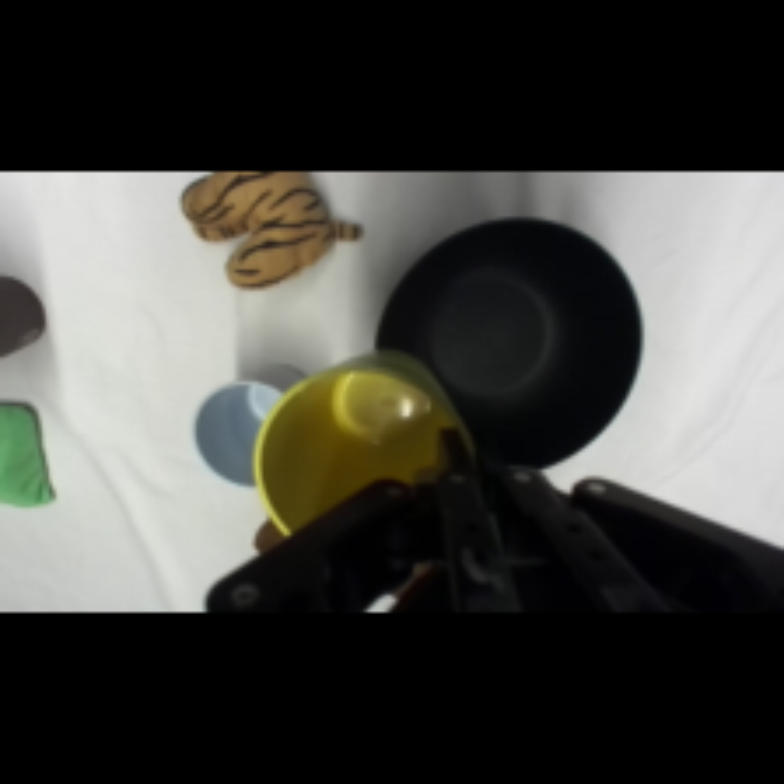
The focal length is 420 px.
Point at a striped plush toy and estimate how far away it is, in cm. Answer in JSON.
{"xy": [264, 222], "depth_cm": 25.7}
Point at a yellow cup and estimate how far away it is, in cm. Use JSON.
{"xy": [348, 442], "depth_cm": 21.2}
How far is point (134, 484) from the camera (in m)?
0.387
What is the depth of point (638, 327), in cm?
26.7
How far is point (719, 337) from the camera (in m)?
0.335
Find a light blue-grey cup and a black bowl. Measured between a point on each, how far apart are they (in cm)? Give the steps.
Light blue-grey cup: pixel (239, 428), depth ≈ 32.9 cm
Black bowl: pixel (512, 337), depth ≈ 33.5 cm
Gap in the image plane ≈ 22.6 cm
Depth gap = 33.5 - 32.9 = 0.6 cm
Distance = √(gap in the image plane² + depth gap²) = √(22.6² + 0.6²) = 22.6 cm
